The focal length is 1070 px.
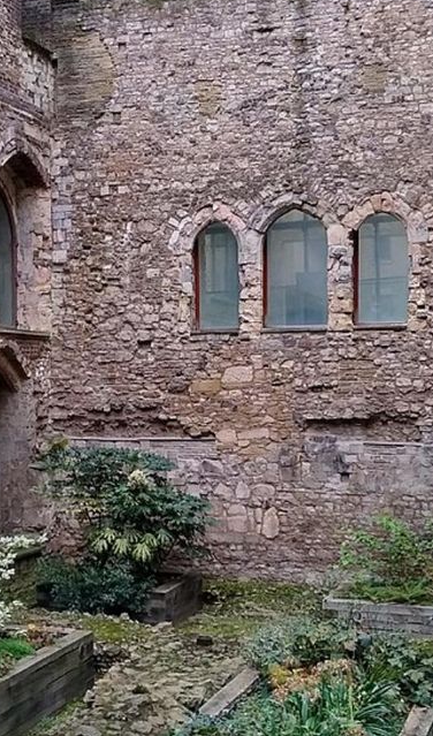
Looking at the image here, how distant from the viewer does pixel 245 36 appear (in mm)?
13914

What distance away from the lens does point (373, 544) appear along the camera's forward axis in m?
12.5

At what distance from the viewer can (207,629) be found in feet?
39.7

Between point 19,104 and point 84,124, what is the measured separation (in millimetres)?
1093

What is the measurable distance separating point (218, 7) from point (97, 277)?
3900 mm

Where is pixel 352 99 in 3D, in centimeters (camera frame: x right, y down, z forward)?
(170, -336, 1349)

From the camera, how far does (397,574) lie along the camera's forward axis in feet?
40.5

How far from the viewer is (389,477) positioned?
13365 mm

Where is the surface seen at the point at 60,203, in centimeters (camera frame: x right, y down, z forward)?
(-217, -229, 1466)

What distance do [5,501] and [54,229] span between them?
3.82m

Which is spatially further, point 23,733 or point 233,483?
point 233,483

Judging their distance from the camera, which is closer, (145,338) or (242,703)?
(242,703)

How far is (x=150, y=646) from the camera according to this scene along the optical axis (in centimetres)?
1096

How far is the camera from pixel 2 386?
14.4m

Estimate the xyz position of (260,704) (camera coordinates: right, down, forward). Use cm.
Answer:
(30, 229, 735)

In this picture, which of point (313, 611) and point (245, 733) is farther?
point (313, 611)

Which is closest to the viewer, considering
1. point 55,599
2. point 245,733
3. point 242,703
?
point 245,733

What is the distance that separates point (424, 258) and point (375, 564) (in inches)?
147

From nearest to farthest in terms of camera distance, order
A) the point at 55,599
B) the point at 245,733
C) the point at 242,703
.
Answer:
the point at 245,733, the point at 242,703, the point at 55,599

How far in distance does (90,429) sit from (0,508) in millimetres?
1641

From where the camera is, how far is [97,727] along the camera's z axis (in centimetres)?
856

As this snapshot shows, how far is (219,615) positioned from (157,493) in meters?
1.64

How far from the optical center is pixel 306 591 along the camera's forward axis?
1352 centimetres
